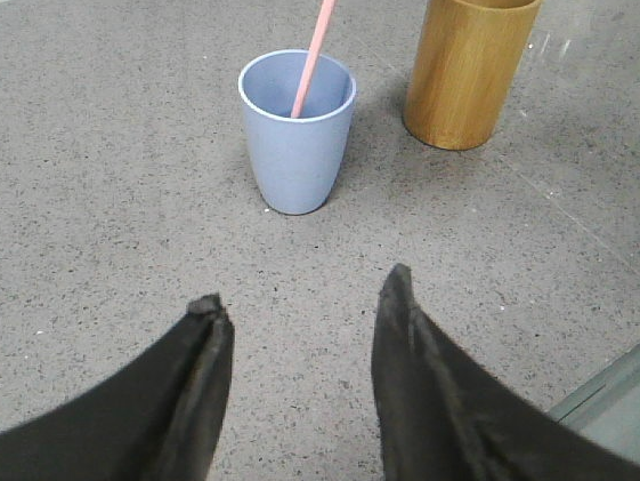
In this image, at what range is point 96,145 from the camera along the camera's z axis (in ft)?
1.550

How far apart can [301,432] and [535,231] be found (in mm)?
237

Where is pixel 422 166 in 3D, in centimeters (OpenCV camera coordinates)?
(8.8, -6.3, 47.6)

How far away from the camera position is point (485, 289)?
0.400 m

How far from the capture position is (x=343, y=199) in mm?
448

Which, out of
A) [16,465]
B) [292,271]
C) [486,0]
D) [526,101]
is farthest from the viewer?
[526,101]

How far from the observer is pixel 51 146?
18.46 inches

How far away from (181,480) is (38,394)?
0.295 m

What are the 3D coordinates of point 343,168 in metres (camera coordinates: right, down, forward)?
(0.020, -0.061, 0.470)

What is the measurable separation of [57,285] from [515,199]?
1.152ft

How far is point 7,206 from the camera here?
42.6cm

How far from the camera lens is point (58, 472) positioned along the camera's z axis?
0.061 metres

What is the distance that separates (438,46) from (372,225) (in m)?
0.148

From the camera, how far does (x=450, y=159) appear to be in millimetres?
483

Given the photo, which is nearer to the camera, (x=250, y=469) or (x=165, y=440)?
(x=165, y=440)

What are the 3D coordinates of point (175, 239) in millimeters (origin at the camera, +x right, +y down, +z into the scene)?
(-107, -1, 414)

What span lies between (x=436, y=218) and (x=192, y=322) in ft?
1.175

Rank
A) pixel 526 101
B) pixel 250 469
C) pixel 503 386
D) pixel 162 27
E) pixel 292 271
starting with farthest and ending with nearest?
pixel 162 27 → pixel 526 101 → pixel 292 271 → pixel 250 469 → pixel 503 386

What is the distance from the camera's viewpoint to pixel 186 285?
39.0 centimetres

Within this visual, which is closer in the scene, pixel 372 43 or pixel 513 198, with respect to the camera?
pixel 513 198

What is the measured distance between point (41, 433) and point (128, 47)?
0.567 metres

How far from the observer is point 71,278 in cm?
38.9
